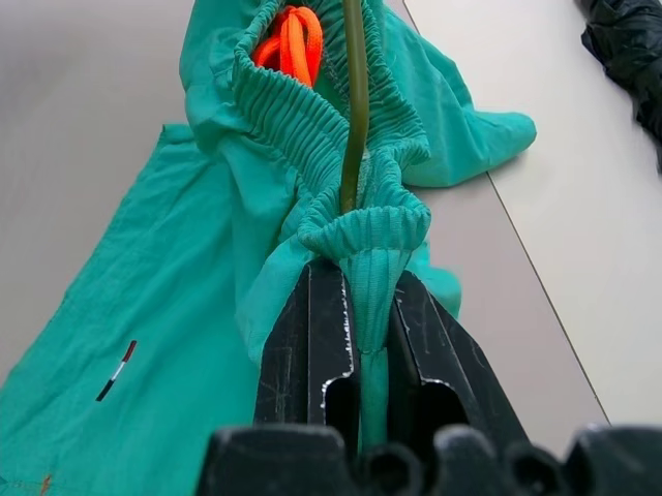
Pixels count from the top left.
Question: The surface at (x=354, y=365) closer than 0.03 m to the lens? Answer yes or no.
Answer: no

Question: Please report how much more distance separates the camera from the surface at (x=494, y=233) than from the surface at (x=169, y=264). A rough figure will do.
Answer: My estimate is 0.06 m.

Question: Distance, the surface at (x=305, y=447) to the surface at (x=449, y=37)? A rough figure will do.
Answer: roughly 0.48 m

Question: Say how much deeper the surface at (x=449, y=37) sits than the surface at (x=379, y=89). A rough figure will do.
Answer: 0.30 m, approximately.

